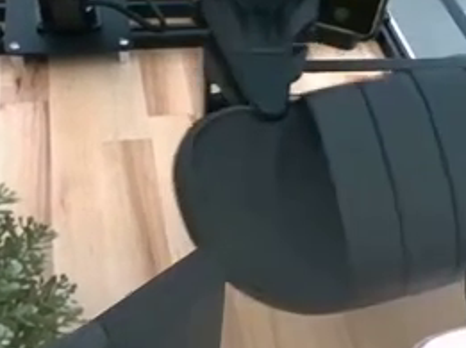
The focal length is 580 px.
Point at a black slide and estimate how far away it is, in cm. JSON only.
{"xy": [352, 193], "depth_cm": 25.2}
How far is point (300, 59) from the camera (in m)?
0.330
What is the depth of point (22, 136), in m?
0.544
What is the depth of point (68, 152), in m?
0.542
